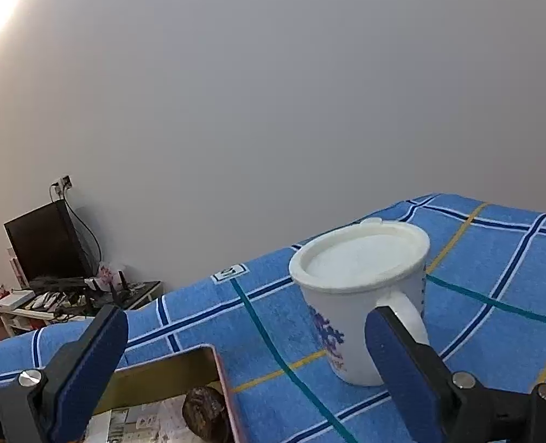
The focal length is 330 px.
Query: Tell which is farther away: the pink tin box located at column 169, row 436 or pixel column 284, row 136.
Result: pixel column 284, row 136
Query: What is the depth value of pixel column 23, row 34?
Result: 4.5 feet
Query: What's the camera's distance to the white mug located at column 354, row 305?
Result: 0.6 feet
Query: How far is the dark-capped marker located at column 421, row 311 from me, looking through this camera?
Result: I'd need a view that shows the dark-capped marker, and this one doesn't.
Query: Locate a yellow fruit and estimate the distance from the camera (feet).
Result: I can't find the yellow fruit in this picture.
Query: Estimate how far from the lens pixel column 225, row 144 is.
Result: 4.0 feet
